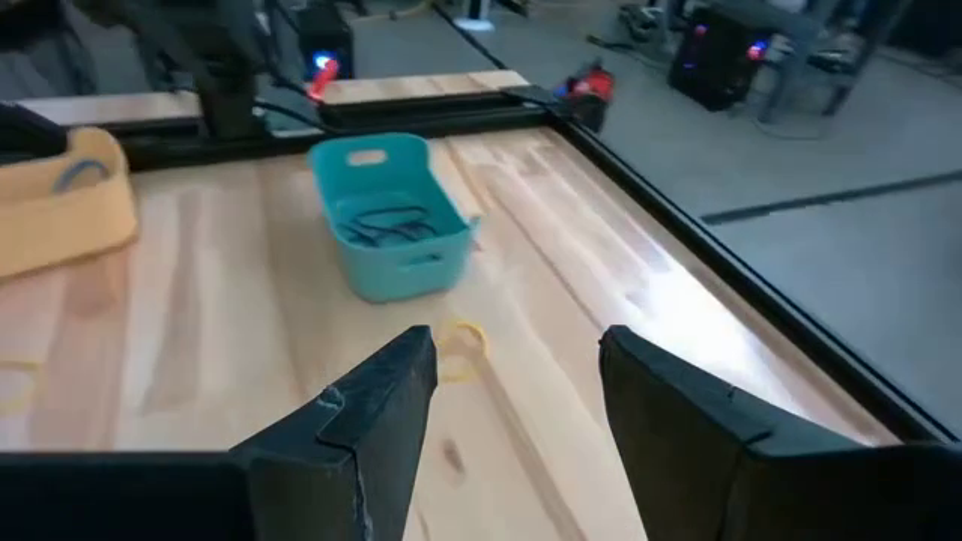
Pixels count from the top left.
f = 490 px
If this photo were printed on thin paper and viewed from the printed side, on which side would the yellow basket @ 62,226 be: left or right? left
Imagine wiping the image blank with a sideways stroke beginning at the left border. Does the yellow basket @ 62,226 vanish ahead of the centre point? yes
